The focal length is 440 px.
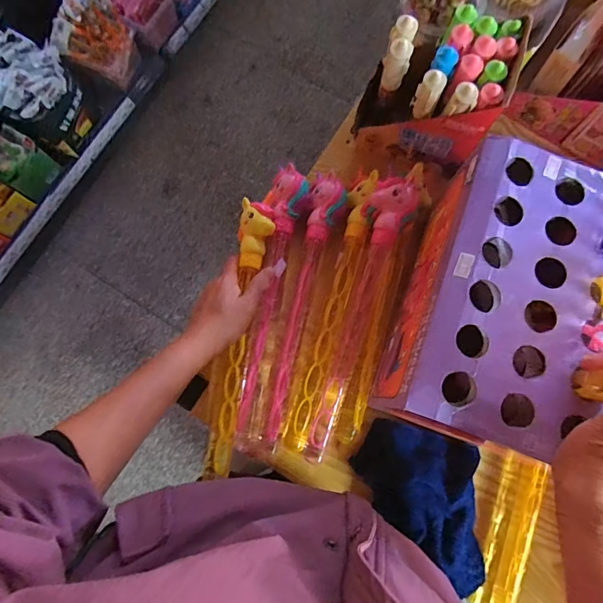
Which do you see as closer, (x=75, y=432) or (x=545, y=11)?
(x=75, y=432)

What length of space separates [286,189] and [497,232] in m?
0.26

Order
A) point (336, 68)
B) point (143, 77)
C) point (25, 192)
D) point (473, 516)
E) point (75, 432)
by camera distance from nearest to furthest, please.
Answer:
point (75, 432)
point (473, 516)
point (25, 192)
point (143, 77)
point (336, 68)

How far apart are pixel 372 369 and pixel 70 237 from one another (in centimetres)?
127.5

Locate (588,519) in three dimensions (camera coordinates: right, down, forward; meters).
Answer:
(0.184, 0.139, 0.278)

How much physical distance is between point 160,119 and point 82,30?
1.015ft

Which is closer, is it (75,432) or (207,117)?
(75,432)

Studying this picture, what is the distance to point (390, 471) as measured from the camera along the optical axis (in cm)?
47.8

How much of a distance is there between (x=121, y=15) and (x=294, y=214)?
1.19 meters

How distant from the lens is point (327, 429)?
1.632 feet

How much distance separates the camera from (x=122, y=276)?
143.6cm

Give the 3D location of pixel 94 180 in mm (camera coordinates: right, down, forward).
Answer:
(-663, -386, 1392)

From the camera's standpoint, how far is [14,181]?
1.20 metres

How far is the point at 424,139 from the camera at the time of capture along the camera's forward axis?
19.91 inches

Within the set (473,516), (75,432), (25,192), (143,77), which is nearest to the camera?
(75,432)

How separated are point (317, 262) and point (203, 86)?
47.45 inches

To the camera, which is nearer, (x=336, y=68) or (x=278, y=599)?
(x=278, y=599)

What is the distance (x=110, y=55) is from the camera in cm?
124.5

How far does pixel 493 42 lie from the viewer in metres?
0.43

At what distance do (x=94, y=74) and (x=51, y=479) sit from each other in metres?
1.29

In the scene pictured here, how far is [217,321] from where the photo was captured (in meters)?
0.47

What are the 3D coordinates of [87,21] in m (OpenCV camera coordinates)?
(-0.590, -0.775, 1.203)

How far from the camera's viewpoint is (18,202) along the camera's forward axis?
124.3 cm
